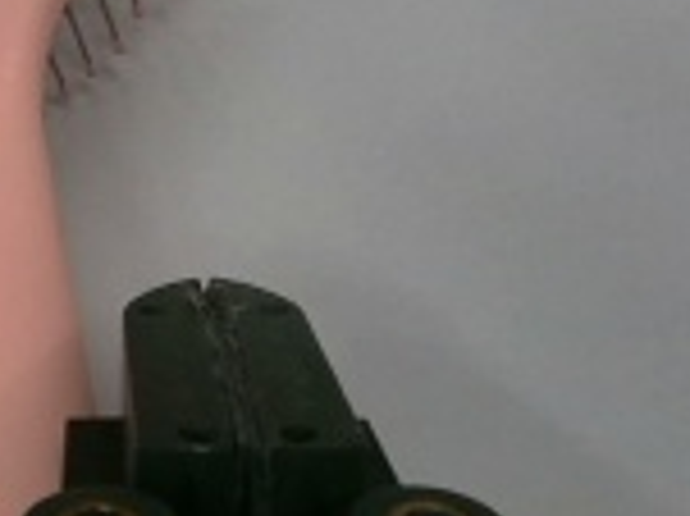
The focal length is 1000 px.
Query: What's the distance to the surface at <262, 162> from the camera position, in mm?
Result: About 139 mm.
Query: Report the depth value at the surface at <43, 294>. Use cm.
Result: About 8.5 cm.
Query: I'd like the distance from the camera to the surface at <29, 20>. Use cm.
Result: About 9.6 cm.
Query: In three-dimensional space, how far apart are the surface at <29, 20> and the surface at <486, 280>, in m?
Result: About 0.068 m.
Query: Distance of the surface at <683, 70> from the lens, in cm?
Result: About 15.3 cm.
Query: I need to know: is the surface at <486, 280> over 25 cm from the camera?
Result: No.
